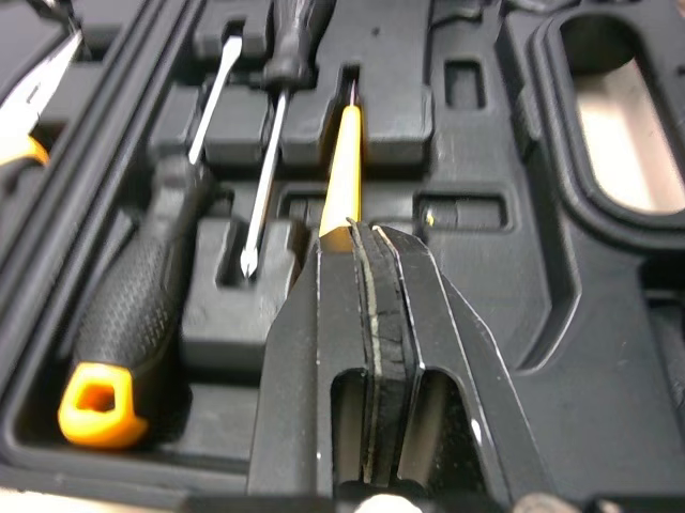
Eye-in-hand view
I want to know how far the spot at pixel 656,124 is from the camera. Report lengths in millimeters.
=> 127
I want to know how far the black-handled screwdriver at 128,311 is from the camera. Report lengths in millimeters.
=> 105
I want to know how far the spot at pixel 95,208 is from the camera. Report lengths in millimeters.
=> 125
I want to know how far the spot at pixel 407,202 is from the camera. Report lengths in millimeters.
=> 135
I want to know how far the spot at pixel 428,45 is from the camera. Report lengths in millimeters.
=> 155
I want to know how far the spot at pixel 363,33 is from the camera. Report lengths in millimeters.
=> 159
